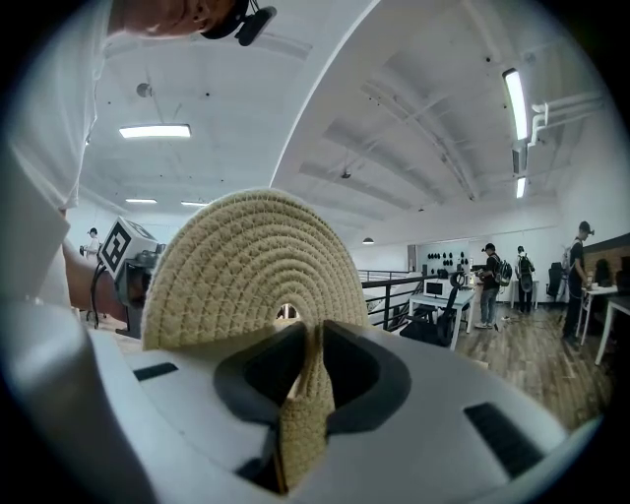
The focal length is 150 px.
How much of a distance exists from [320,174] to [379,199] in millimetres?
2374

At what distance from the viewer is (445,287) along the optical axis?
1.57 m

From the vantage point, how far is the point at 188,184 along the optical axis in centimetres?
370.8

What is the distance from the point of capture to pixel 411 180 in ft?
10.96

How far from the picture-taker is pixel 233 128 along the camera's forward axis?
209.0cm

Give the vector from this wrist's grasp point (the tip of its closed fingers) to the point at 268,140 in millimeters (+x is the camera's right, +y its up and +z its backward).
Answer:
(-891, 2226, -2396)

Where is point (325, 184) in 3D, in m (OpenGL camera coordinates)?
(0.360, 1.930, -4.215)

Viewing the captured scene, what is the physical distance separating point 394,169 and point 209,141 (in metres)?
4.16

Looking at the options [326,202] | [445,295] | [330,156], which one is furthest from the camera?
[326,202]

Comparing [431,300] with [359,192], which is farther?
[359,192]

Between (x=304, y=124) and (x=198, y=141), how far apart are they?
119.25 inches

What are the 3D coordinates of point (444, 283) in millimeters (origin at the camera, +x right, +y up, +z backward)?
(1773, -460, -1593)

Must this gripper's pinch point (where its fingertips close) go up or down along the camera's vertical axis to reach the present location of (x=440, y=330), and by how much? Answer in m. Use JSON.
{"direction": "down", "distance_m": 0.769}

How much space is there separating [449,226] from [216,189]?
8.30m

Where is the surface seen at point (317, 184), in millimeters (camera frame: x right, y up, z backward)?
(125, 1941, -4244)

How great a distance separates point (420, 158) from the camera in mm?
2610

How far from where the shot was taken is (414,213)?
540.0cm

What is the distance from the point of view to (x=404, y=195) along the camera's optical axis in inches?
175.51

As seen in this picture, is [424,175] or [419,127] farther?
[424,175]

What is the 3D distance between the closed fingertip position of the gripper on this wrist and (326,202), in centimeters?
555.6

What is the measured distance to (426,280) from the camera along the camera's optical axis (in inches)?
73.26

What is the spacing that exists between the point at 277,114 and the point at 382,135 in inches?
75.25

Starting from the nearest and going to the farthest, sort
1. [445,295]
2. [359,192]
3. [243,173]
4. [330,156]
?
[445,295]
[330,156]
[243,173]
[359,192]

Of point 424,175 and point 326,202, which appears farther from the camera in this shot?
point 326,202

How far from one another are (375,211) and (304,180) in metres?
3.55

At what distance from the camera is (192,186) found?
3869 mm

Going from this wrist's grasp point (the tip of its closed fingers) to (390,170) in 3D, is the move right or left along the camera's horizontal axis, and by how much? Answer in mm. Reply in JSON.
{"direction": "right", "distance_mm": 1824}
